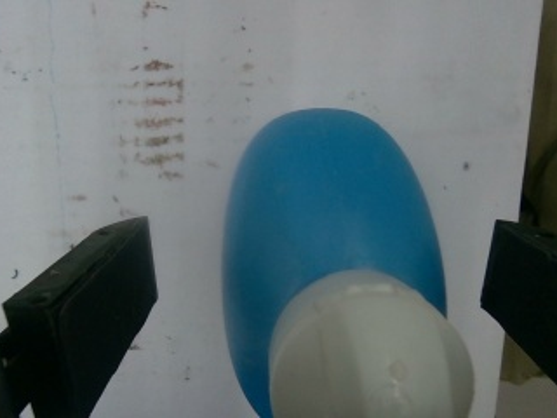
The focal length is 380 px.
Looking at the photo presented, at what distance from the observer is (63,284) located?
6.6 cm

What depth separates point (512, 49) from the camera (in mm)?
237

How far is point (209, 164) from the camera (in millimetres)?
237

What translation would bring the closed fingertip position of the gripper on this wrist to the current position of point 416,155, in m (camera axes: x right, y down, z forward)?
(0.079, -0.042, 0.129)

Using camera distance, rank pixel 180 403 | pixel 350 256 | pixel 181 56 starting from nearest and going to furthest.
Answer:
pixel 350 256, pixel 181 56, pixel 180 403

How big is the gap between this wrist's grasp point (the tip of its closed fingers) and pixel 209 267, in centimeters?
14.6

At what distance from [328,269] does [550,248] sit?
0.157 ft

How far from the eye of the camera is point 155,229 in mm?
240

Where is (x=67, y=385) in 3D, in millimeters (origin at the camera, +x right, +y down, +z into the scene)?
(-36, 30, 63)

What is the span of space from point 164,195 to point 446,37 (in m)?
0.202

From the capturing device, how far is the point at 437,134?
0.242 metres

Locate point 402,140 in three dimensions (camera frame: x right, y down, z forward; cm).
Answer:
(8.0, -4.4, 24.1)

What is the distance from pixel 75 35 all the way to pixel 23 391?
0.223 meters

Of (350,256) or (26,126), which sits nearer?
(350,256)

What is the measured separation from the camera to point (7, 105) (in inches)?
8.90

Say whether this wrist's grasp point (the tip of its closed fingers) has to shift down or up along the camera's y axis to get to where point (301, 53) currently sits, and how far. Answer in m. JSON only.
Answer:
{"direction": "up", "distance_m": 0.103}

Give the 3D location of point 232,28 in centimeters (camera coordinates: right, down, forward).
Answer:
(-2.8, -10.8, 22.7)

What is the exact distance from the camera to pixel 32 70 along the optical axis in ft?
0.736

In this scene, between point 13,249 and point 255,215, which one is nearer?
point 255,215

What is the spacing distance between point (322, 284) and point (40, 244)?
0.234 metres

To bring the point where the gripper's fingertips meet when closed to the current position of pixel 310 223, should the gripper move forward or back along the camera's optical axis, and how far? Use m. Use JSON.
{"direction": "back", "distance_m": 0.038}

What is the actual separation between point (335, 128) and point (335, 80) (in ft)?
0.522

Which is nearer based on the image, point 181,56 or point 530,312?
point 530,312

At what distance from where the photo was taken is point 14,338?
0.060 m

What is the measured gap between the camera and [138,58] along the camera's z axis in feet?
0.742

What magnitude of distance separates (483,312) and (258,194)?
24.2 cm

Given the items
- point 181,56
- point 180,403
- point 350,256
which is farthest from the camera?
point 180,403
